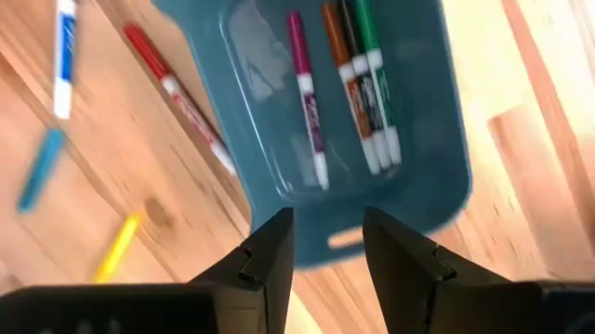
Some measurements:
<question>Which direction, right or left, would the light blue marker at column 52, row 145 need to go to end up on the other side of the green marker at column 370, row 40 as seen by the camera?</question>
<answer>right</answer>
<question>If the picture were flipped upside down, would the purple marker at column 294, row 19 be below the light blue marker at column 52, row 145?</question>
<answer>yes</answer>
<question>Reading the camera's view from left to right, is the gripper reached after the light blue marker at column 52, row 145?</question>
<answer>yes</answer>
